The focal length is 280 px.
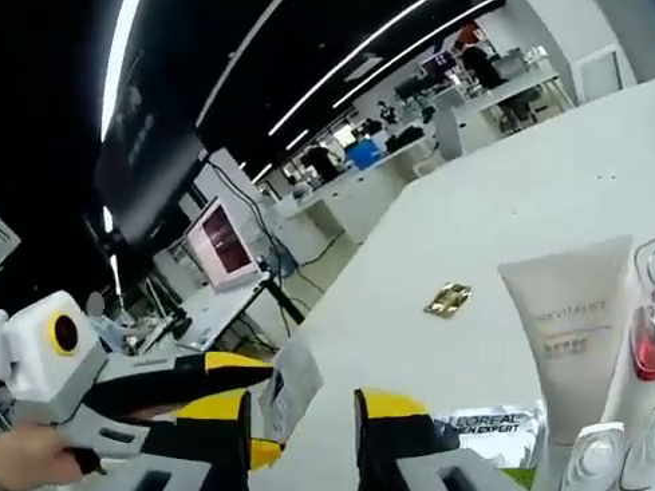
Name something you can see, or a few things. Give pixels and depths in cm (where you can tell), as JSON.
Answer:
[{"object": "white tube", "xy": [573, 327]}, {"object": "flat sachet", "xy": [490, 430], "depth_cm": 18.1}, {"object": "white table", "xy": [573, 159]}]

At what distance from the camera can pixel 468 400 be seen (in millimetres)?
231

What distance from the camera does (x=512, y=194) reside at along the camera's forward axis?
0.519 meters

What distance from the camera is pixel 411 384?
302 mm

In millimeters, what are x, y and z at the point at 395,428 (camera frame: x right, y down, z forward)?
(22, 56, 72)

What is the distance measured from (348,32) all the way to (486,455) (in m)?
4.742

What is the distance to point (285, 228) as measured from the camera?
384.3 cm

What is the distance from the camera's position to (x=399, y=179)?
2821 mm

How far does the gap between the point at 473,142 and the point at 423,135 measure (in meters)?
0.507

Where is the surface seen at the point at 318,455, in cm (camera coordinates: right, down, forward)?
(-0.6, 25.6, 27.7)

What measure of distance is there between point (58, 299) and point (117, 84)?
238.8cm

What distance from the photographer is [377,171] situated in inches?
104.85

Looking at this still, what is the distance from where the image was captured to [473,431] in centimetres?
19.2

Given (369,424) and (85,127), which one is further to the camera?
(85,127)

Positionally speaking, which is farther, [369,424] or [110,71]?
[110,71]

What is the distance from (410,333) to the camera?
38.9 cm

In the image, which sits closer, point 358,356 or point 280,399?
point 280,399
